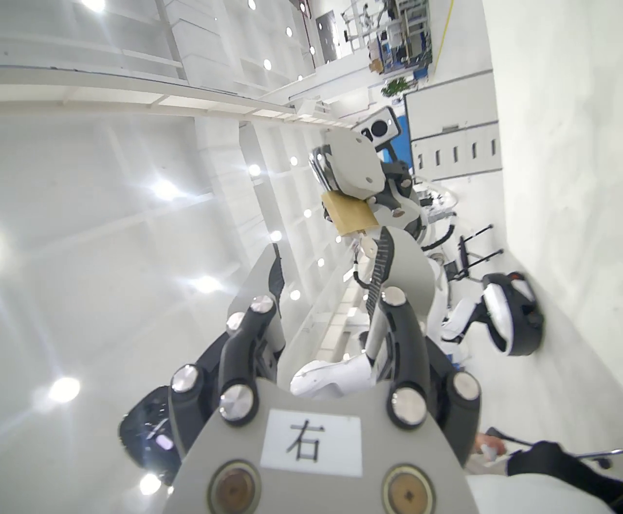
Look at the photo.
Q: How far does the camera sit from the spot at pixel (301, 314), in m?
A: Approximately 5.19 meters
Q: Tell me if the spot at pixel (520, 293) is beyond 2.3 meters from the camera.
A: Nope
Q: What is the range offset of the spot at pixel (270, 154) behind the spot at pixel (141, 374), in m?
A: Approximately 2.14 meters
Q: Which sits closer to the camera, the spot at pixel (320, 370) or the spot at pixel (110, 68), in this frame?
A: The spot at pixel (320, 370)
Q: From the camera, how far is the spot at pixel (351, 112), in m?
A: Approximately 6.08 meters
